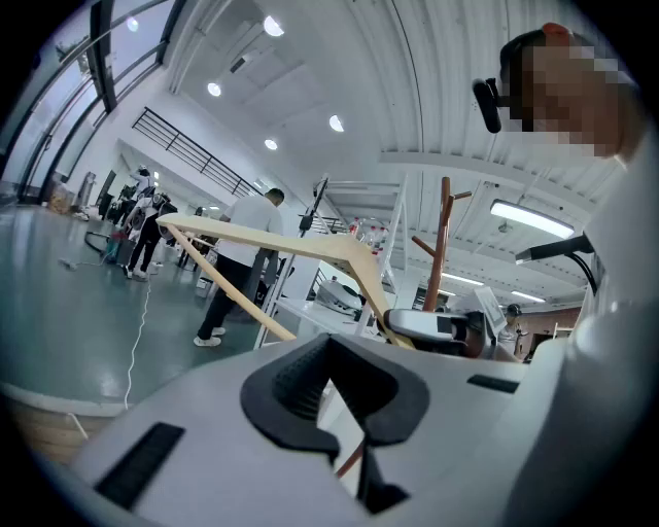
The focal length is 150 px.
Would you say the spot at pixel (319,358) lies more than 5 centimetres from where the camera is?
Yes.
the camera and the spot at pixel (386,352) more than 20 centimetres apart?
No.
What distance is the spot at pixel (474,229) from the camera at in centimeters? Roughly is fine. Leave out the unit.
208
How much distance separates the camera from the spot at pixel (233,360) in centimeters? Roughly is fine. Leave out the unit.
7
Looking at this photo, what's the depth of the spot at pixel (397,166) in centimeters? Roughly is fine. Leave out the unit.
153
Seen from the camera, which is farther off, the spot at pixel (431,166) or the spot at pixel (375,191)?
spot at pixel (431,166)
